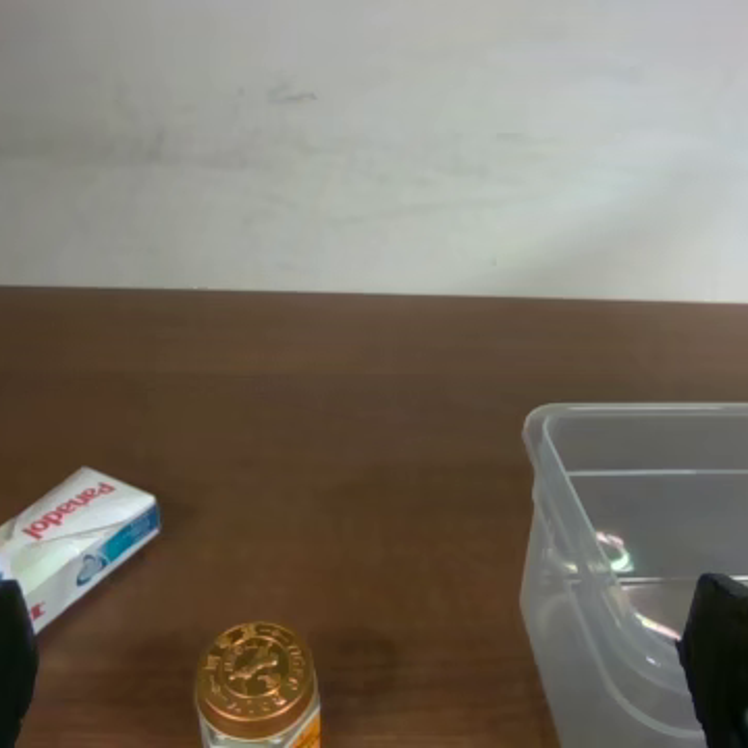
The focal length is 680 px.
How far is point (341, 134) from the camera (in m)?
0.58
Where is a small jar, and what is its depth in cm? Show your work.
Location: (260, 707)
Edges: (196, 684), (316, 684)
Apparent size = 316 - 196 = 120 px
Actual size ~ 4.0 cm
Depth = focal length * actual size / apparent size = 680 * 4.0 / 120 = 22.7 cm
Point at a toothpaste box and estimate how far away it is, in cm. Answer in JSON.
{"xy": [84, 528], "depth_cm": 31.2}
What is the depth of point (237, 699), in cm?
21.7
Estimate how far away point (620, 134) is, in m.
0.58
